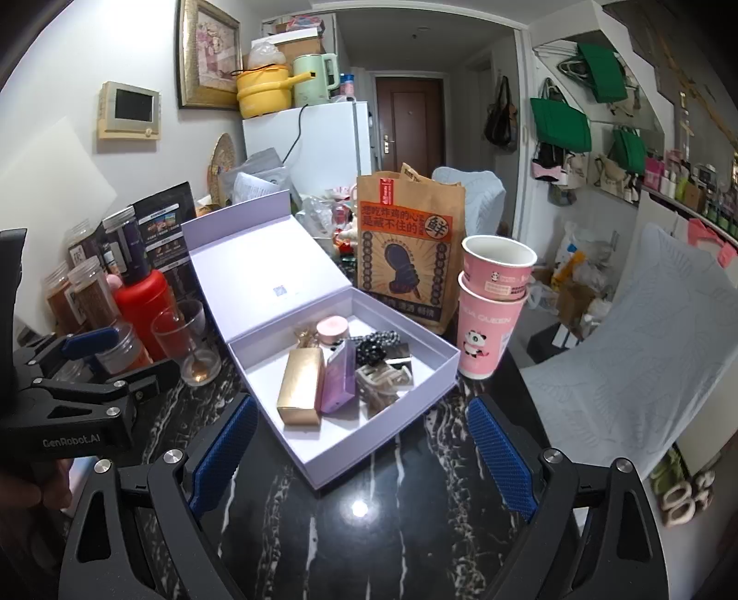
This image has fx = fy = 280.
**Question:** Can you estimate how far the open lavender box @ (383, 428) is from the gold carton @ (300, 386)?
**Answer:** 108 millimeters

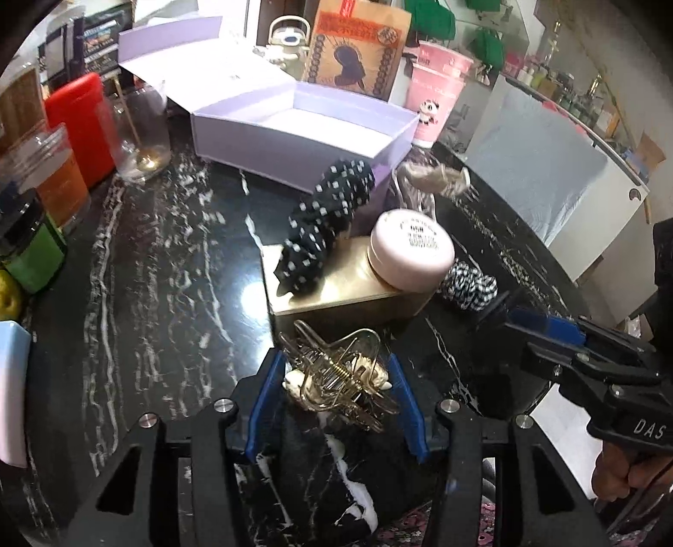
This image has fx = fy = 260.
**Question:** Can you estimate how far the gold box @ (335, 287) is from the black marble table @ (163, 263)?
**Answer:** 141 millimeters

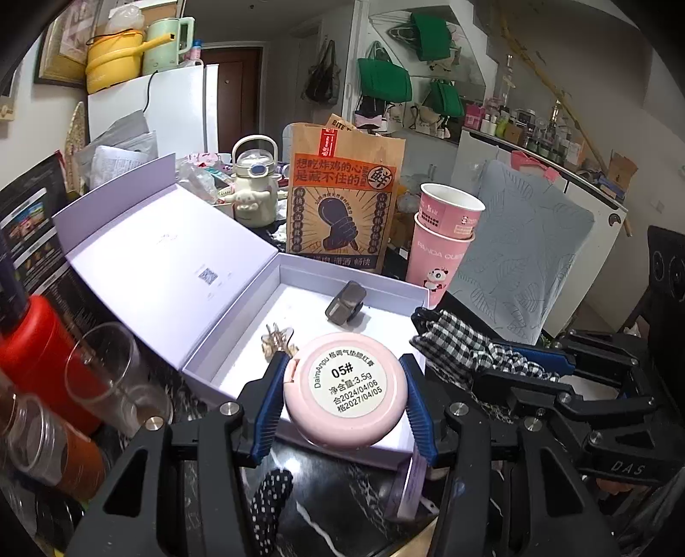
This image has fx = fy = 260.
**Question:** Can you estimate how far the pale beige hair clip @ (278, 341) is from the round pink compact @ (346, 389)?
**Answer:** 205 millimeters

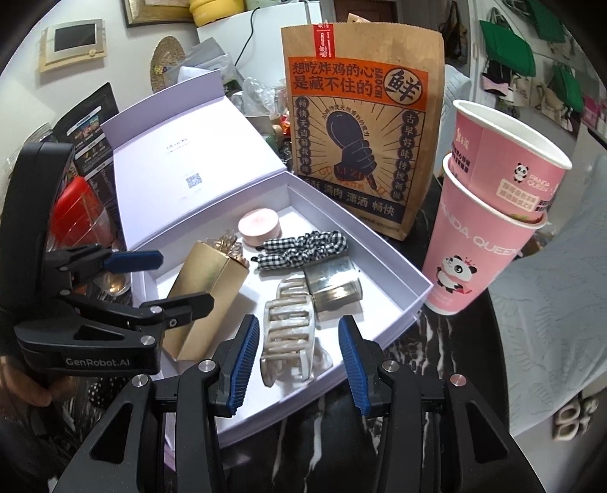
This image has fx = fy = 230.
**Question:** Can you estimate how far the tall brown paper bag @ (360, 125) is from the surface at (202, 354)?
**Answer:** 265 millimeters

